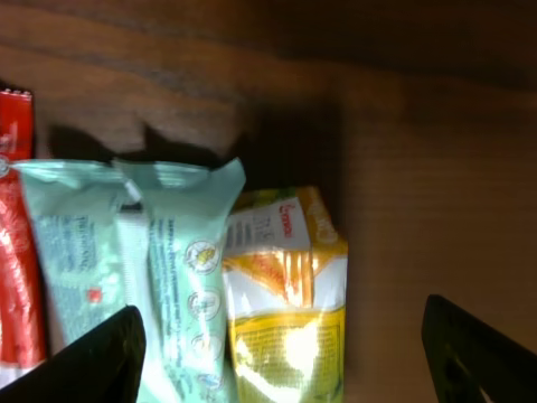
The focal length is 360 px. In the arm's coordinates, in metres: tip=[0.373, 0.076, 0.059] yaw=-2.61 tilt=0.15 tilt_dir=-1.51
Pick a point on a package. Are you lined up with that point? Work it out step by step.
Package: at (285, 247)
Spot straight below the gripper: (270, 300)
Gap right in the image ≈ 0.004 m
Gap up in the image ≈ 0.017 m
Image right, in the arm's axes = (cos(yaw), sin(yaw)) = (cos(-2.61), sin(-2.61)) = (-0.862, -0.507)
Image up, in the arm's axes = (-sin(yaw), cos(yaw)) = (0.507, -0.862)
Move = gap right · image right + gap up · image up = 0.004 · (-0.862, -0.507) + 0.017 · (0.507, -0.862) = (0.005, -0.017) m
Goal = tip + move = (0.373, 0.076) + (0.005, -0.017) = (0.378, 0.059) m
Length of the move = √(0.005² + (-0.017)²) = 0.018 m
Lined up (within 0.02 m)? 0.018 < 0.02, so yes
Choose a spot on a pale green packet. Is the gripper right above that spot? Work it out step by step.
Pale green packet: at (189, 195)
Spot straight below the gripper: (270, 300)
Gap right in the image ≈ -0.027 m
Gap up in the image ≈ 0.024 m
Image right, in the arm's axes = (cos(yaw), sin(yaw)) = (cos(-2.61), sin(-2.61)) = (-0.862, -0.507)
Image up, in the arm's axes = (-sin(yaw), cos(yaw)) = (0.507, -0.862)
Move = gap right · image right + gap up · image up = -0.027 · (-0.862, -0.507) + 0.024 · (0.507, -0.862) = (0.035, -0.007) m
Goal = tip + move = (0.373, 0.076) + (0.035, -0.007) = (0.408, 0.069) m
Length of the move = √(0.035² + (-0.007)²) = 0.036 m
Lined up (within 0.02 m)? 0.036 ≥ 0.02, so no
